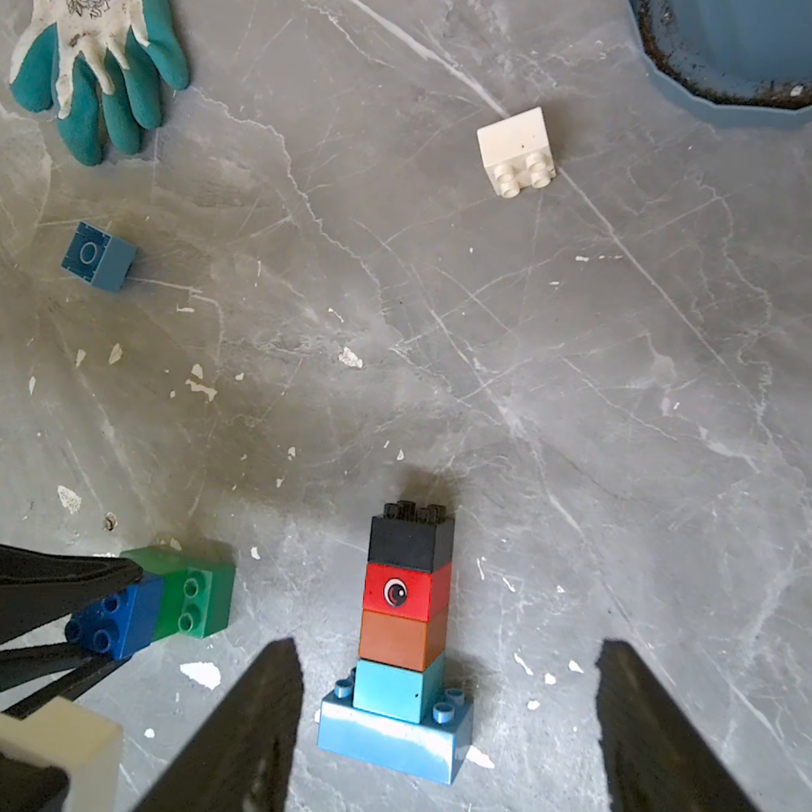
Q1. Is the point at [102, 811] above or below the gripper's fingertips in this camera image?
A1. In the camera image, the point at [102, 811] is below the gripper's fingertips.

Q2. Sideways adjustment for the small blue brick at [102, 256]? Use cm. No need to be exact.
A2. For the small blue brick at [102, 256]: 21 centimetres to the left.

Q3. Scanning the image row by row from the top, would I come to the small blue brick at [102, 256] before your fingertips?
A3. Yes.

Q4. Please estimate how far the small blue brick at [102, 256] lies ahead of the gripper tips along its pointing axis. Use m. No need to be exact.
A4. Estimated 0.27 metres.

